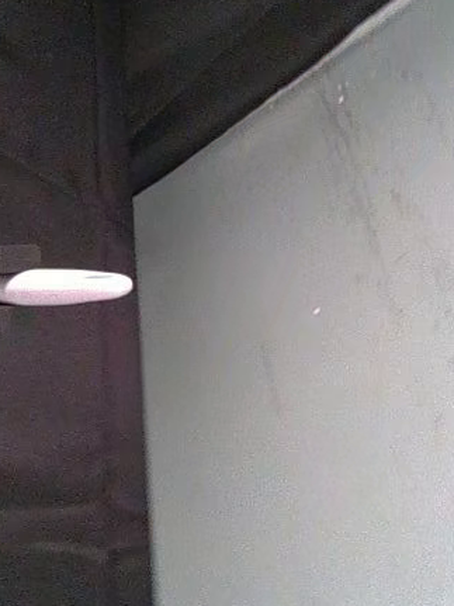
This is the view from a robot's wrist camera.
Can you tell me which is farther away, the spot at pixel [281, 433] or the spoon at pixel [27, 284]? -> spot at pixel [281, 433]
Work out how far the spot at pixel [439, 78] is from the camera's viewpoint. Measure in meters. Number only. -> 0.741
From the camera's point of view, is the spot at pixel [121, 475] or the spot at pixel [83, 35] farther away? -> spot at pixel [83, 35]
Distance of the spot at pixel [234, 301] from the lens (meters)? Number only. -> 0.841
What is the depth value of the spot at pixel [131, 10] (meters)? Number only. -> 0.902
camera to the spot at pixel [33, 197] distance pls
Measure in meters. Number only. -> 0.444
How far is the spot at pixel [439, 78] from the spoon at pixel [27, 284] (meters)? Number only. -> 0.754
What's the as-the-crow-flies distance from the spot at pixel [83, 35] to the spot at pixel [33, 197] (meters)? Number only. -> 0.302
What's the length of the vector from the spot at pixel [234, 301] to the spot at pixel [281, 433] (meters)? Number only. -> 0.216
